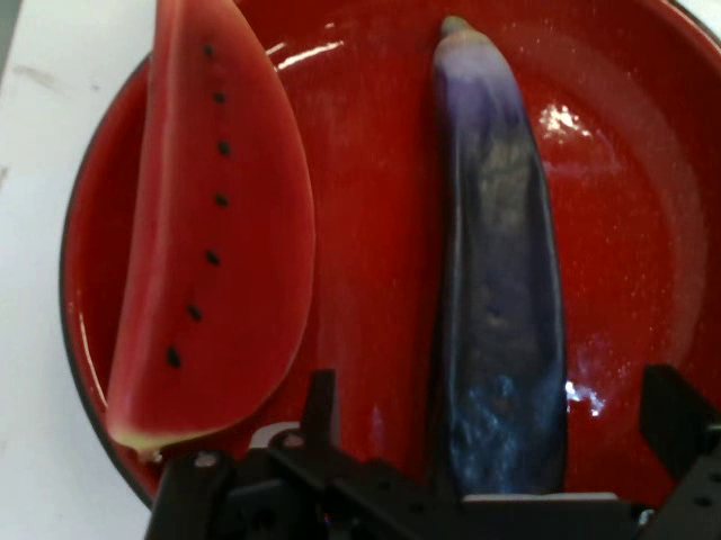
Quick one: depth of the red plate at (630, 226)?
=> Somewhere near 0.244 meters.
Compare pixel (61, 168) with pixel (178, 176): which one is closer to the camera?
=> Pixel (178, 176) is closer to the camera.
i need the depth for pixel (215, 366)
=> Roughly 0.191 meters.
Pixel (690, 302) is how far from the camera?
=> Maybe 0.230 meters.
Which of pixel (30, 134) or pixel (598, 298) is the shorter distance from the camera?
=> Closer: pixel (598, 298)
